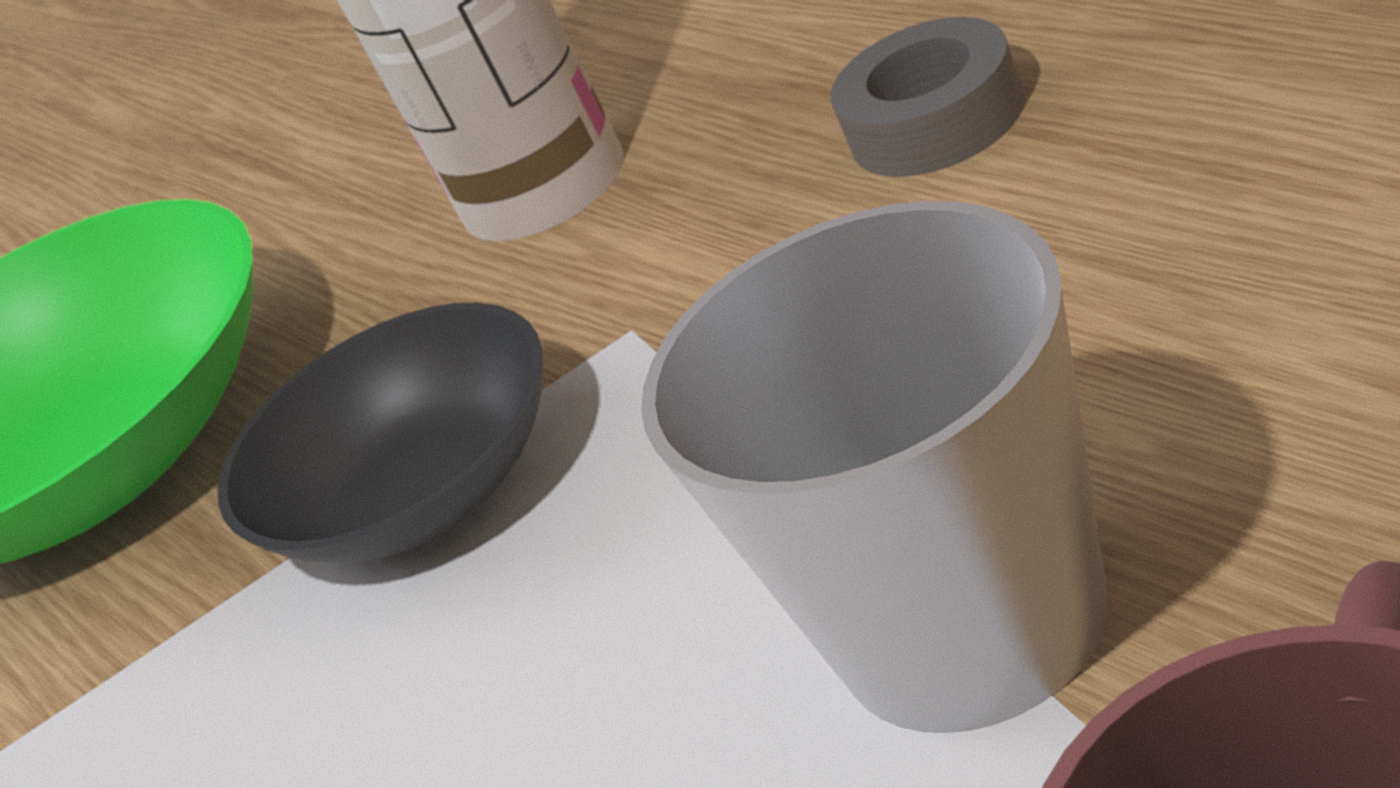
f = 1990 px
> What's farther from the viewpoint: the cup at (x=932, y=530) or the roll of tape? Format: JSON
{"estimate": "roll of tape"}
> What is the longest dimension of the cup at (x=932, y=530)? Use m. Format: JSON
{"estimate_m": 0.107}
> Determine the physical width of the cup at (x=932, y=530). Use m. Format: JSON
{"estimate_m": 0.076}
